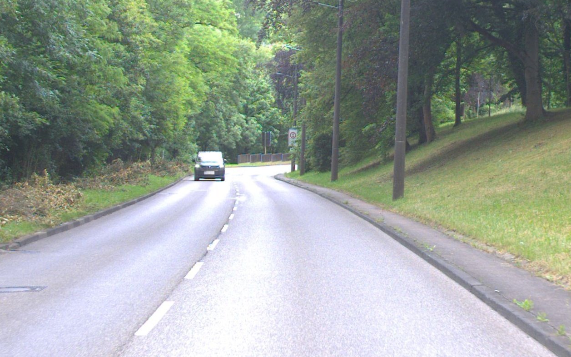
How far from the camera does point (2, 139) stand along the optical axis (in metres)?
43.1

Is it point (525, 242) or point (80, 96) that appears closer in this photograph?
point (525, 242)

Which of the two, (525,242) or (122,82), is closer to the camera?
(525,242)

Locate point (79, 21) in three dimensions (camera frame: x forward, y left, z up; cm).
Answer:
(5048, 665, 503)

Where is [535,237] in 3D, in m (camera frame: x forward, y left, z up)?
(23.44, -3.79, -0.88)

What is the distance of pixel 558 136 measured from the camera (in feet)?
174

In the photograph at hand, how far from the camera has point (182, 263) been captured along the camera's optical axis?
2236cm

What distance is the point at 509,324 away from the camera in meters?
14.2

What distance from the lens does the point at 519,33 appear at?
62170 mm

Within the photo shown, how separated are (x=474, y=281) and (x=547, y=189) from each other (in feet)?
56.9

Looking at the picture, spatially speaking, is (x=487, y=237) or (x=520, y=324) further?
(x=487, y=237)

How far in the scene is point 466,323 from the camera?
14285 millimetres

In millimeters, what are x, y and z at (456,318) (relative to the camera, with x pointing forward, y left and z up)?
(14629, -1616, -1312)

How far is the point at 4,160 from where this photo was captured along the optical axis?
155 feet

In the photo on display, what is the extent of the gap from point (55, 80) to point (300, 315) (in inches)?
1251

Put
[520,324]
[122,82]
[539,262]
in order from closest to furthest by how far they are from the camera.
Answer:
[520,324] < [539,262] < [122,82]

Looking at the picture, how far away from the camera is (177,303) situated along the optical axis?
639 inches

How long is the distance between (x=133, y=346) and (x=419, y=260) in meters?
10.8

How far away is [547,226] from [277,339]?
1253 centimetres

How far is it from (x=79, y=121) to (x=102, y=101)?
5.89 metres

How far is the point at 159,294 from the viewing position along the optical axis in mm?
17331

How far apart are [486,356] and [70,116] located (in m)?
40.0

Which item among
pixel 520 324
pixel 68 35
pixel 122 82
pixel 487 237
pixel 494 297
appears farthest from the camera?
pixel 122 82
